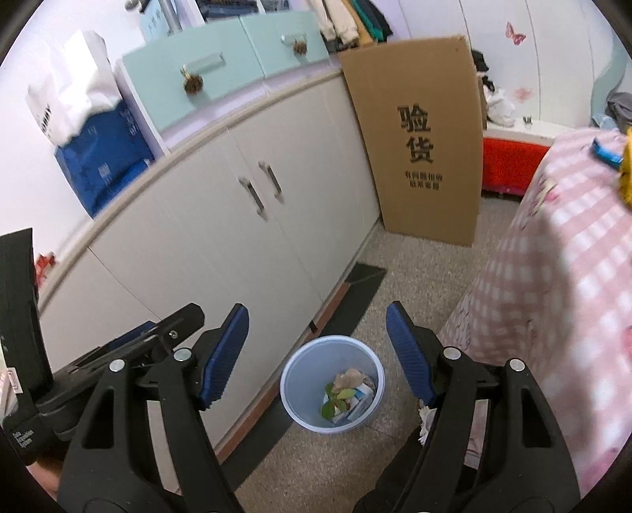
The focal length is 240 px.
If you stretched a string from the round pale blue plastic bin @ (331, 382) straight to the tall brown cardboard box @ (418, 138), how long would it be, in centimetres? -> 85.3
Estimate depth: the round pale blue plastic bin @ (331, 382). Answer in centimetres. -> 67.6
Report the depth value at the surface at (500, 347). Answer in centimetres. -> 17.6
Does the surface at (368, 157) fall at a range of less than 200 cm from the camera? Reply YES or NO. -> YES.
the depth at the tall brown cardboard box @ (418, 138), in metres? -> 0.729
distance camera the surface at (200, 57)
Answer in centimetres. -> 42.5
